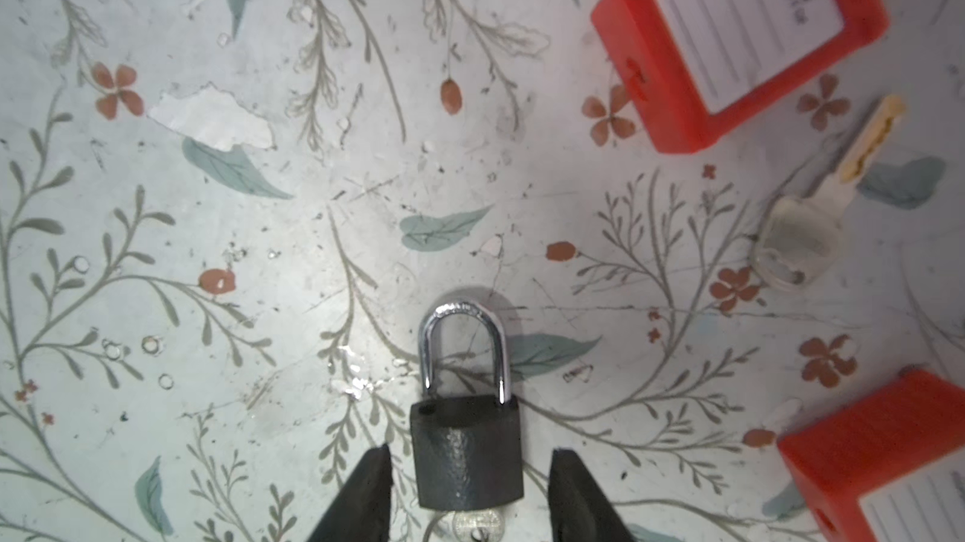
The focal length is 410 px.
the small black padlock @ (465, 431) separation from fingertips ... 1.8 centimeters.
